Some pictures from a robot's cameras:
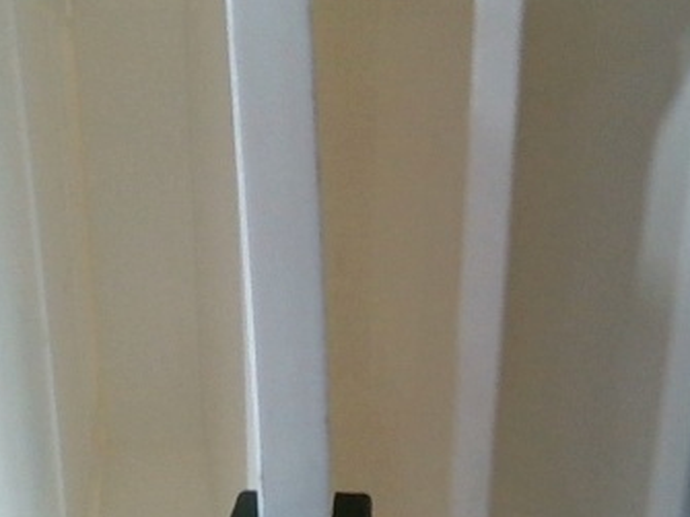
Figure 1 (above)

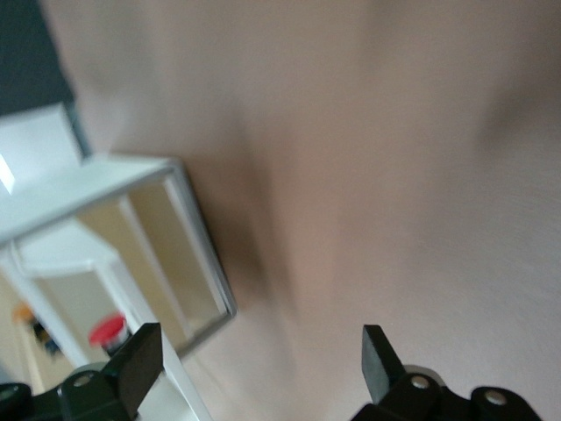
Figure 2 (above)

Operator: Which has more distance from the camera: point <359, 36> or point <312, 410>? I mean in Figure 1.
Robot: point <359, 36>
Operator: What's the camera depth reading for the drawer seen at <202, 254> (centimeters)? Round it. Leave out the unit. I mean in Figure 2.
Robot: 52
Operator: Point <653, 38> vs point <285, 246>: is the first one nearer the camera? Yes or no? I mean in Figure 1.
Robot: No.
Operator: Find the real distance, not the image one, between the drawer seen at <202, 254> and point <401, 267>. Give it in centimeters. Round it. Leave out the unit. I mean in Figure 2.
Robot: 33
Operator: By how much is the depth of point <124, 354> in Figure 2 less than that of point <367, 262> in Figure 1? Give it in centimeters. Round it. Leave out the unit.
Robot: 15
